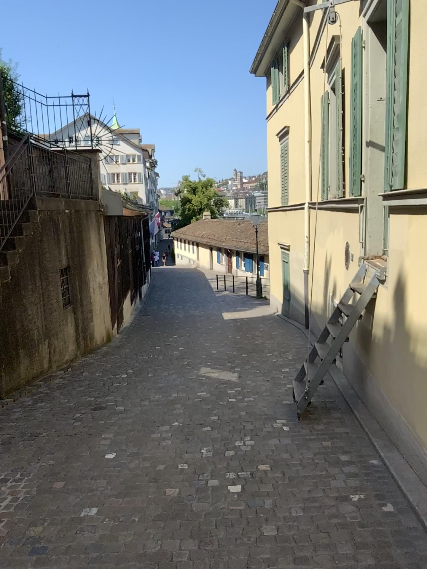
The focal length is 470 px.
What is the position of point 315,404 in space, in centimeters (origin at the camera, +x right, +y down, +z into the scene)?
(103, 123, 480)

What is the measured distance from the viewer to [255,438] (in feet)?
13.3

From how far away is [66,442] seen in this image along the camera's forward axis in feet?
13.9

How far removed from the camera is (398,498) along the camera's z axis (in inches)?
114

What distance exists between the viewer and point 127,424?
4.60m

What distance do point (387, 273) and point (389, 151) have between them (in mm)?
943

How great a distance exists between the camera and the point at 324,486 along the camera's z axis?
10.1 ft

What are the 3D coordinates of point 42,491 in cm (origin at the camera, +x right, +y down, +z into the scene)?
(-119, 145, 329)

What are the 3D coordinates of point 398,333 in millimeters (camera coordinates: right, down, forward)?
(1361, 375, 3516)

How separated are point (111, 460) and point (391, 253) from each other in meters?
2.75

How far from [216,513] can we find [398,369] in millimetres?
1689

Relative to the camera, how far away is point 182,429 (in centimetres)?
438

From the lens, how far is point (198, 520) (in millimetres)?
2771

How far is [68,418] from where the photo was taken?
496 centimetres

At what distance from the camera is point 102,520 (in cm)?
283

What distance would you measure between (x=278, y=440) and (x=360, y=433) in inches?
27.3
